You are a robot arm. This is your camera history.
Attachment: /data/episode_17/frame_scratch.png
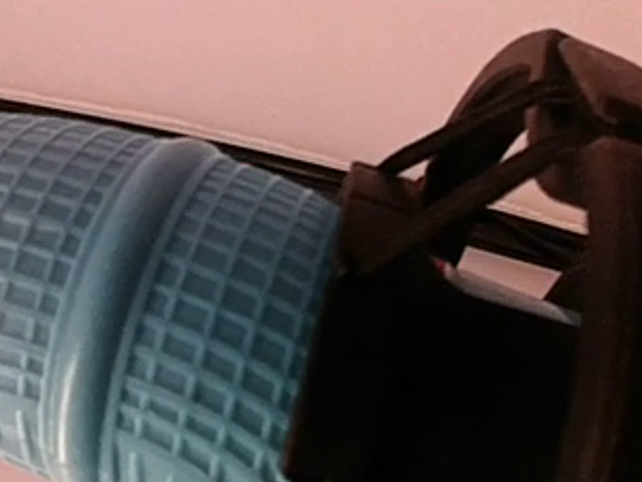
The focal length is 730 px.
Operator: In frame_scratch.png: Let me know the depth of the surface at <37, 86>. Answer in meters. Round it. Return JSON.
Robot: {"answer_m": 0.72}
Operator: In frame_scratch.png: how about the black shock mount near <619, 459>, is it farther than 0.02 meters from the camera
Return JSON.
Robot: {"answer": true}
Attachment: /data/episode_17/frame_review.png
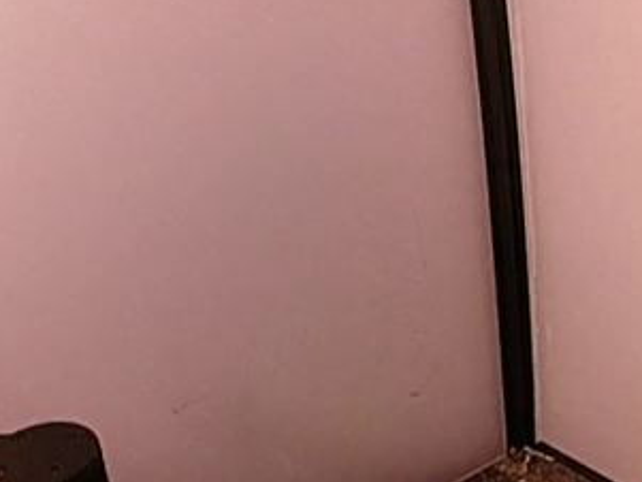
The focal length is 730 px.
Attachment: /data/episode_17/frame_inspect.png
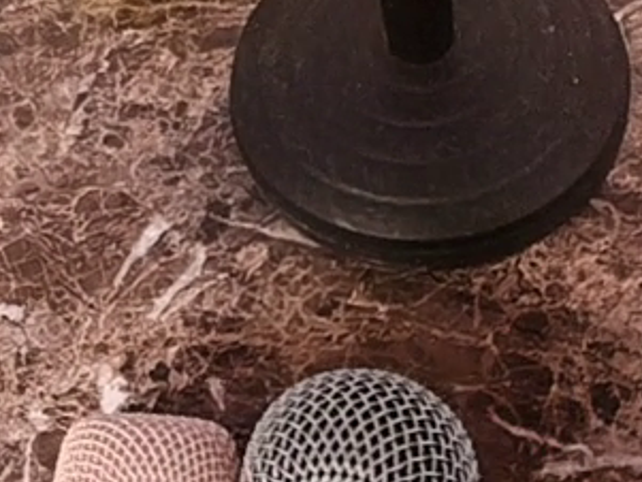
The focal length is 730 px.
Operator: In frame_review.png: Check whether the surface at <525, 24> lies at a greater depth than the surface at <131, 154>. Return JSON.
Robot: {"answer": true}
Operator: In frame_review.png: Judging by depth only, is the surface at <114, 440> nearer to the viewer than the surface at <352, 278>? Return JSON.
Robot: {"answer": true}
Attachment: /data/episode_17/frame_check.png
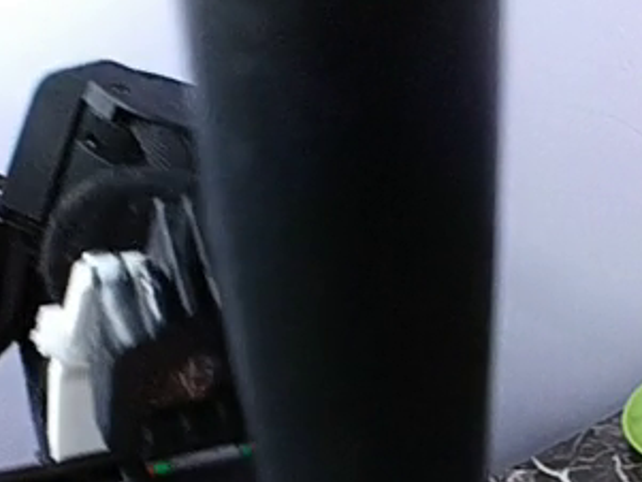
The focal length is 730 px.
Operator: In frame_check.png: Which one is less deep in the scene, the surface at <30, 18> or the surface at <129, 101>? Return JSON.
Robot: {"answer": "surface at <129, 101>"}
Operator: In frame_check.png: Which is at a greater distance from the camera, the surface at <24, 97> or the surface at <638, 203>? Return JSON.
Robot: {"answer": "surface at <638, 203>"}
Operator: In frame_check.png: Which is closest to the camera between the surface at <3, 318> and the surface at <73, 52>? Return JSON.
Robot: {"answer": "surface at <3, 318>"}
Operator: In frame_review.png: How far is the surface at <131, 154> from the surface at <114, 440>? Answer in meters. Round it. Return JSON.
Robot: {"answer_m": 0.27}
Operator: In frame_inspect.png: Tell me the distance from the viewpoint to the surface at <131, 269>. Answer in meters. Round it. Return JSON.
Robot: {"answer_m": 0.20}
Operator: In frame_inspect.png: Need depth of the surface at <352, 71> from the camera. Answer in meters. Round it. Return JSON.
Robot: {"answer_m": 0.19}
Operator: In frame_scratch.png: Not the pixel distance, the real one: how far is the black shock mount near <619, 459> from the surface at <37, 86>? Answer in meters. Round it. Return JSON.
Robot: {"answer_m": 0.77}
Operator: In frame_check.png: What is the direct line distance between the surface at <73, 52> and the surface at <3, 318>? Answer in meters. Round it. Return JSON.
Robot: {"answer_m": 0.31}
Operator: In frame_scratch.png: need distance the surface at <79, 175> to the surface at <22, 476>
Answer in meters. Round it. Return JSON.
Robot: {"answer_m": 0.60}
